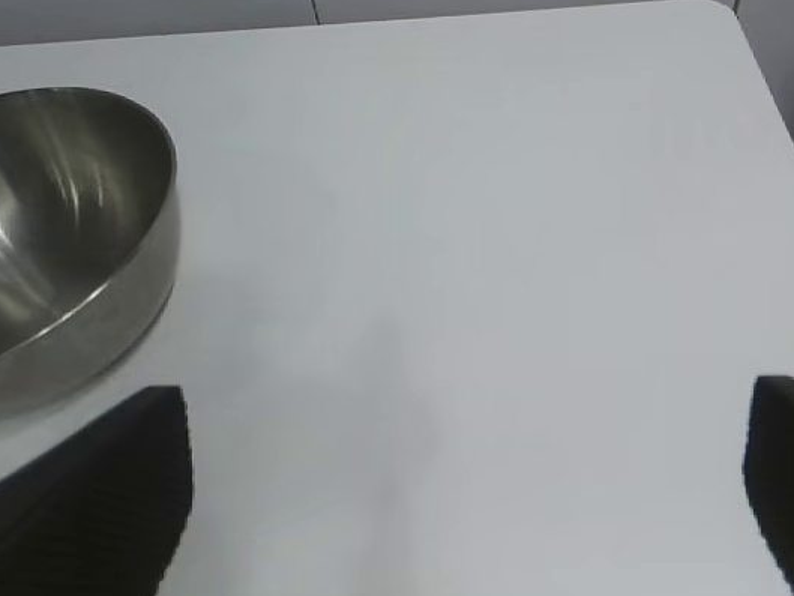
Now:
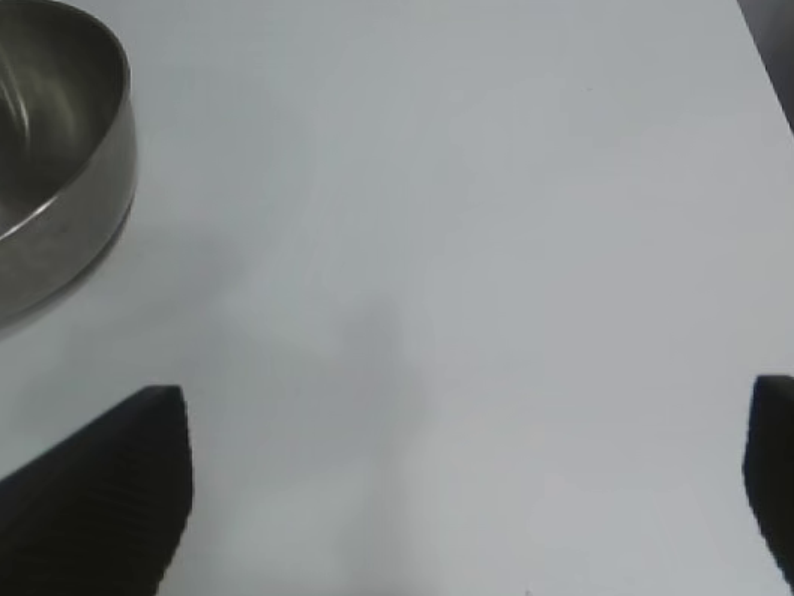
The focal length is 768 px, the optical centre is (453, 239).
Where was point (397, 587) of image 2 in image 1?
out of view
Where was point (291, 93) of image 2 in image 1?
[327, 170]
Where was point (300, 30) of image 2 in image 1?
[336, 108]
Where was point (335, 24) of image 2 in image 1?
[369, 102]
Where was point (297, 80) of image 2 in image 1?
[333, 157]
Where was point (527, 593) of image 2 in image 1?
out of view
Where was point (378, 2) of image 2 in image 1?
[411, 79]
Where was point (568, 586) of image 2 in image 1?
out of view
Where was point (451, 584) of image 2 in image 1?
out of view
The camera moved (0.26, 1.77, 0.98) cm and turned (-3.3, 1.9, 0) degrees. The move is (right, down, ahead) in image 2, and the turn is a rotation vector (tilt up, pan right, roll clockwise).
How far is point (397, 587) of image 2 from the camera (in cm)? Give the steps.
Same point in image 1: out of view, so can't triangulate
Depth by eye ≈ 29.7 cm
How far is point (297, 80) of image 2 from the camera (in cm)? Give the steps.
Same point in image 1: (333, 157)
Lens distortion: small
Corrected for the turn = (333, 157) rotated by (3.3, -1.9, 0) degrees = (306, 111)
Shift in y = 111 − 80 = 31 px
Pixels from centre = 111 − 239 = -128 px
Depth = (focal length × move down − pixels from centre × move ahead) ÷ shift = (768 × 1.77 − (-128) × 0.98) ÷ 31 = (1359.36 − (-125.44)) ÷ 31 = 1484.8 ÷ 31 = 47.9 cm
